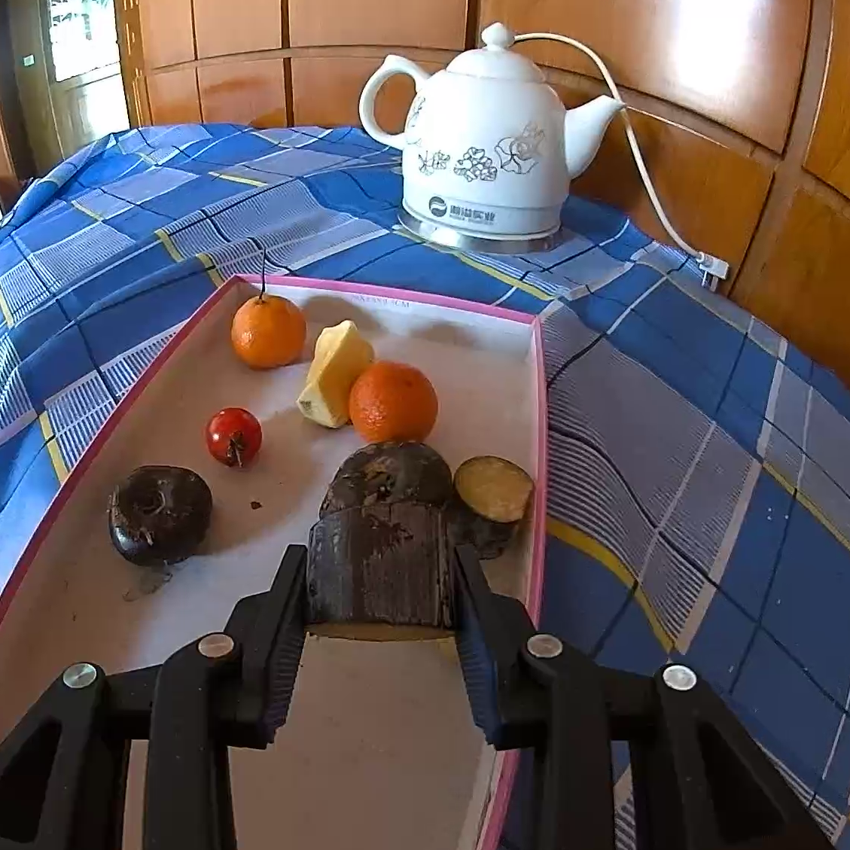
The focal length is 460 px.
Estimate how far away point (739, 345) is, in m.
0.297
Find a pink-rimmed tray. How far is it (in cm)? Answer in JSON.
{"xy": [540, 451], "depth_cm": 18.1}
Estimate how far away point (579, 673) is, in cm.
6.7
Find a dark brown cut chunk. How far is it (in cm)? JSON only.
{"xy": [382, 568], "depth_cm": 9.5}
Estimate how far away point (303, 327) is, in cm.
24.4
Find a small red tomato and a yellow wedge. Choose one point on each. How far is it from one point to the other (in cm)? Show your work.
Small red tomato: at (233, 437), depth ≈ 19.0 cm
Yellow wedge: at (334, 376), depth ≈ 20.4 cm
Offset across the image ≈ 5.0 cm
Depth offset = 20.4 - 19.0 = 1.4 cm
Distance = √(offset across the image² + depth offset²) = √(5.0² + 1.4²) = 5.2 cm
